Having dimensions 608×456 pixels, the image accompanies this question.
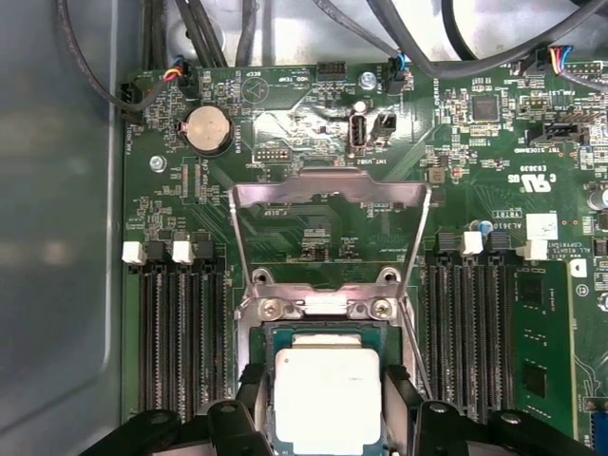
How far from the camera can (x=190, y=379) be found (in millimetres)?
162

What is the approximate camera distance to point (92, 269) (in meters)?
0.151

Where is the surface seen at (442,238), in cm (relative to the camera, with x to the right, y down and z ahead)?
(5.5, 0.3, 14.8)

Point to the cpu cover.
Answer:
[328, 190]

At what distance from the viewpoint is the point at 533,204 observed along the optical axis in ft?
0.532

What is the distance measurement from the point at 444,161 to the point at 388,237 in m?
0.041

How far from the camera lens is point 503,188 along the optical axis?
163 millimetres

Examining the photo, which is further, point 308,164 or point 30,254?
point 308,164

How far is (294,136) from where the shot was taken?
168mm

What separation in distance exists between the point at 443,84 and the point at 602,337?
12.8cm

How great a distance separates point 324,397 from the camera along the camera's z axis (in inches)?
6.08

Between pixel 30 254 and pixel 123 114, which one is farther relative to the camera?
pixel 123 114

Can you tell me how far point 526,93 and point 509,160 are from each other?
1.22 inches

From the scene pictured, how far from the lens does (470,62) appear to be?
6.27 inches

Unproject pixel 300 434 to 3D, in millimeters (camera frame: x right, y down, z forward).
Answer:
(0, 84, 155)

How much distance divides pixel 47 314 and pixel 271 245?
85 mm

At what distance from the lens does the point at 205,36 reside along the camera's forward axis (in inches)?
7.18
